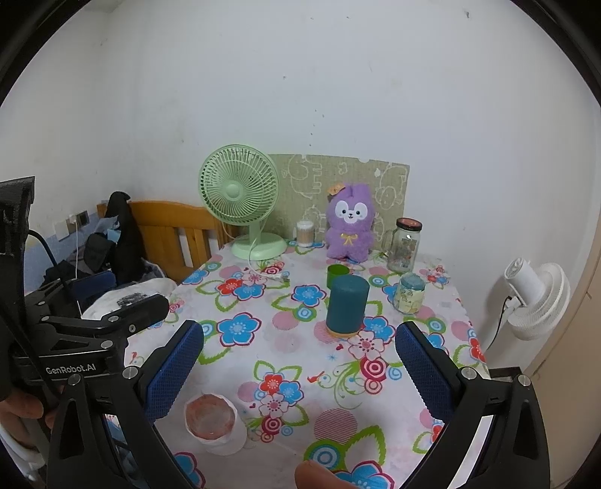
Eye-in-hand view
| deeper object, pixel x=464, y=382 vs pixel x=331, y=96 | pixel x=331, y=96 |
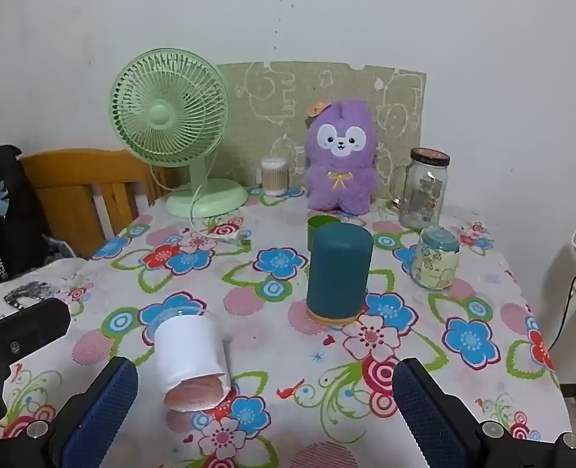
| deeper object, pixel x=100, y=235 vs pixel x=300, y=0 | pixel x=100, y=235 |
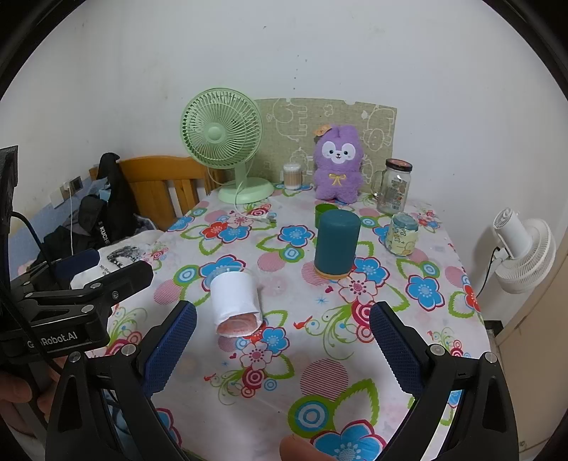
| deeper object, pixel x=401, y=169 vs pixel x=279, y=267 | pixel x=401, y=169 |
